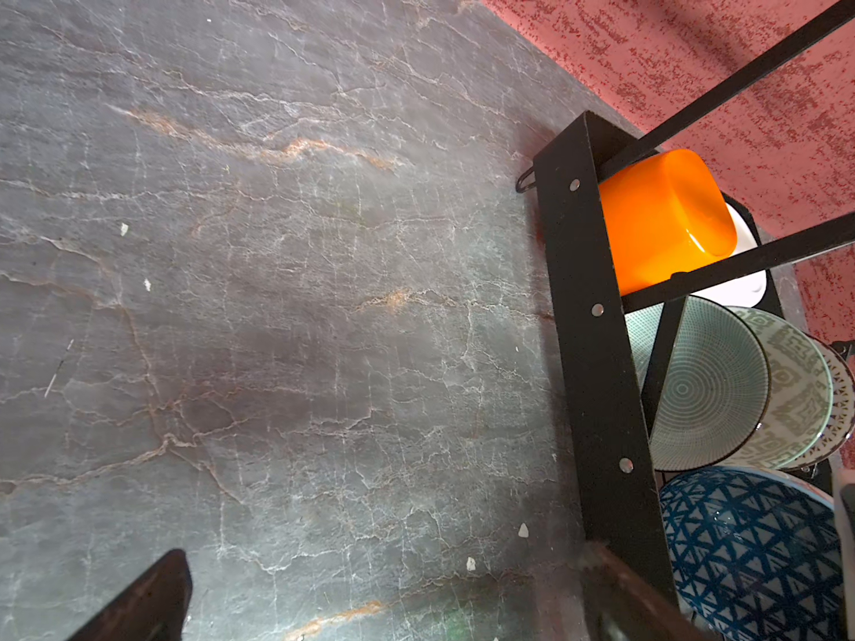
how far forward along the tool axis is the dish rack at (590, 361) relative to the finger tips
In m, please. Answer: 0.170 m along the approach axis.
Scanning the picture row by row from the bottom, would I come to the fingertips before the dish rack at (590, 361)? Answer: Yes.
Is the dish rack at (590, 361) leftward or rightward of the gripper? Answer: Going by the photo, right.
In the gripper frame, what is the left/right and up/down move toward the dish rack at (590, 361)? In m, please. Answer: It's 0.143 m right and 0.040 m down in the gripper's frame.
